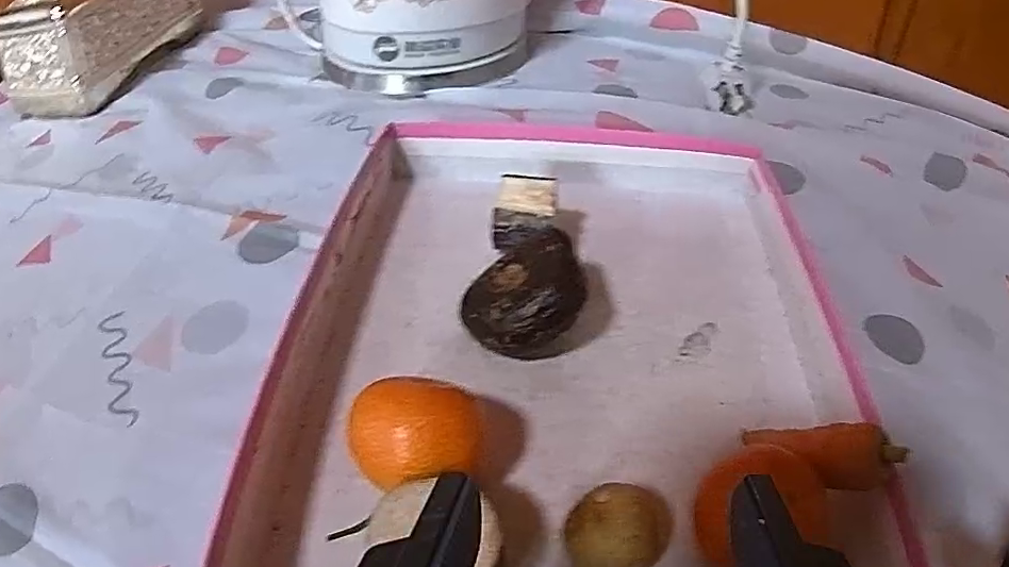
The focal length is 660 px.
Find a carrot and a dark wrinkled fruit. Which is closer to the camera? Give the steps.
Carrot: at (821, 453), depth: about 17.8 cm
Dark wrinkled fruit: at (522, 300), depth: about 21.7 cm
Comparison: 17.8 < 21.7
Closer: carrot
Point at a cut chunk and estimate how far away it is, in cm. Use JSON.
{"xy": [525, 200], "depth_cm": 25.9}
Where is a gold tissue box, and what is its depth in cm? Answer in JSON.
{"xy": [96, 18], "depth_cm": 33.3}
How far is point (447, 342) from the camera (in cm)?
23.5
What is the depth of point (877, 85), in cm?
47.2
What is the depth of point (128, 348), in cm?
21.6
